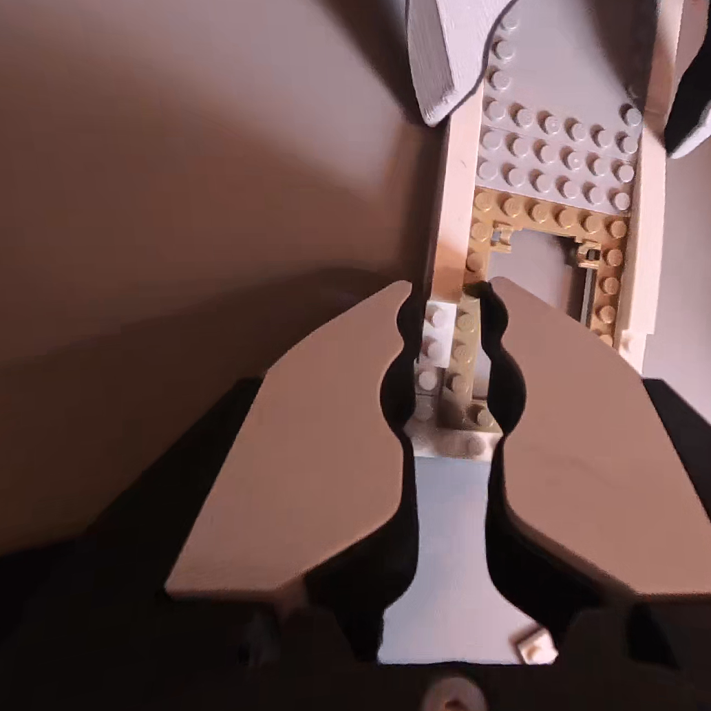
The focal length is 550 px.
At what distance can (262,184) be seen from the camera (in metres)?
0.14

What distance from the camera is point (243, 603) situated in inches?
2.67

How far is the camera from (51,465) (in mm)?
145

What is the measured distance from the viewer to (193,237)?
5.59 inches

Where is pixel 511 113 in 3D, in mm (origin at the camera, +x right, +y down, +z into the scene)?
(43, -67, 140)

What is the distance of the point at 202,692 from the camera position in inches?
2.22

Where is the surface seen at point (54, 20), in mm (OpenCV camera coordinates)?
(-66, -77, 135)

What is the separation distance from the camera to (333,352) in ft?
0.34

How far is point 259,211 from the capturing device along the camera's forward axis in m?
0.14

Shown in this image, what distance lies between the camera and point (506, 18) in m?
0.14

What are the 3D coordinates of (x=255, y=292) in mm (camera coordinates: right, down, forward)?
(-23, -17, 145)

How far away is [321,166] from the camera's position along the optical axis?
0.468 feet
